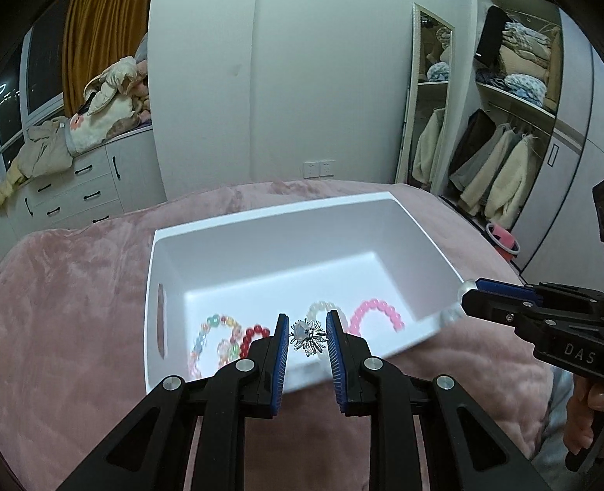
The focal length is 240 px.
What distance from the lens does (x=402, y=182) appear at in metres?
1.259

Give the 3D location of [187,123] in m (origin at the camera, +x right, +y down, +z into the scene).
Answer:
(-0.423, -0.459, 0.733)

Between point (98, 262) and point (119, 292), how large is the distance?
9.4 cm

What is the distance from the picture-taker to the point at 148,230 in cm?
36.4

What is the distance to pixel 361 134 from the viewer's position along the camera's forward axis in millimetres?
1127

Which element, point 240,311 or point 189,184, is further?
point 189,184

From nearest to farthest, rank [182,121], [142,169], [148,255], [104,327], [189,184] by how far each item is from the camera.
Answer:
[104,327] → [148,255] → [182,121] → [189,184] → [142,169]

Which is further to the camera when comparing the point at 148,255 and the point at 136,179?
the point at 136,179

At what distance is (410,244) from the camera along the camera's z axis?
26.9 centimetres

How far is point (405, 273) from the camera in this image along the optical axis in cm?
28.5

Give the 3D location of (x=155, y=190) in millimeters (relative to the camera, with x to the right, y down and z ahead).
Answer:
(-806, -315, 1120)

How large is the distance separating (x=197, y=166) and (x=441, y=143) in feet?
5.165

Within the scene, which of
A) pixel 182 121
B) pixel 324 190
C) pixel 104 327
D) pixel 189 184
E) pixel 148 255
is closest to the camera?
pixel 104 327

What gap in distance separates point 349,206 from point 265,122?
2.782ft

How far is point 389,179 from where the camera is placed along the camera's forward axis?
1.388m

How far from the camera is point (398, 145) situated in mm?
1223

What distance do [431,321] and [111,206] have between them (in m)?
1.527

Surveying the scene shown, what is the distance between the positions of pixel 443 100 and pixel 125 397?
7.582 ft

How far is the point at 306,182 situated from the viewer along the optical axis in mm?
491

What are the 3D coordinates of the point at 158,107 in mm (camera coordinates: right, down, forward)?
(-514, -504, 641)

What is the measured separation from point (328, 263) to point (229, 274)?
0.437ft

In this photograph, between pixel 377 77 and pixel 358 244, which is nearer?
pixel 358 244

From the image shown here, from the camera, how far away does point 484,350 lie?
0.226 meters
